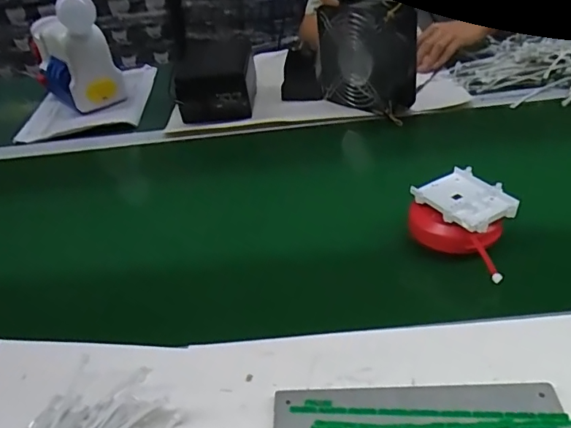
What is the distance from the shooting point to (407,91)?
0.746 meters

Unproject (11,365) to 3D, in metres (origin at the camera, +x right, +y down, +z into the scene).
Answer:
(-0.230, 0.127, 0.425)

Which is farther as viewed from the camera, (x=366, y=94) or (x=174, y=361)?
(x=366, y=94)

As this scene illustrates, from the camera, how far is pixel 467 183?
514 mm

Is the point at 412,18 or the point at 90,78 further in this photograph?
the point at 90,78

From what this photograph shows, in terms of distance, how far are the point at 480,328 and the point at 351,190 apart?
55.1cm

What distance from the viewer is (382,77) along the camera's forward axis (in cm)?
73.9

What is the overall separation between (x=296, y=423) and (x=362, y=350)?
0.085m

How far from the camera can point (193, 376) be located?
397mm

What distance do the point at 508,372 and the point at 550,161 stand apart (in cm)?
68.1

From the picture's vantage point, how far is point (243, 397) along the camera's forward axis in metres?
0.386

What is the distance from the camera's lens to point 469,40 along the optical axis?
3.024 ft

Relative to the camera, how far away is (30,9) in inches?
91.47

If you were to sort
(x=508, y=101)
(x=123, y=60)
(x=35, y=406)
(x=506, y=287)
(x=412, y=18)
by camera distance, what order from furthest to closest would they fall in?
(x=123, y=60) → (x=506, y=287) → (x=508, y=101) → (x=412, y=18) → (x=35, y=406)

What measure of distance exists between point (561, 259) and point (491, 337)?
0.729 metres

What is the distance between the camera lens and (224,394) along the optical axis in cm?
38.6

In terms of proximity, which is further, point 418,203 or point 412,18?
point 412,18

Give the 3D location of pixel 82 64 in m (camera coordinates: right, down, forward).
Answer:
(-0.353, -0.260, 0.882)

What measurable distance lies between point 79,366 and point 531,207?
0.871 meters

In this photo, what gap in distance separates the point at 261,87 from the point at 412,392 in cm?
67.1

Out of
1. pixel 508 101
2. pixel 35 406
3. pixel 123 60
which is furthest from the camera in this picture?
pixel 123 60

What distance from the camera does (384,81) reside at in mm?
739

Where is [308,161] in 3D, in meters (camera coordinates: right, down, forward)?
(0.042, -0.096, 0.935)
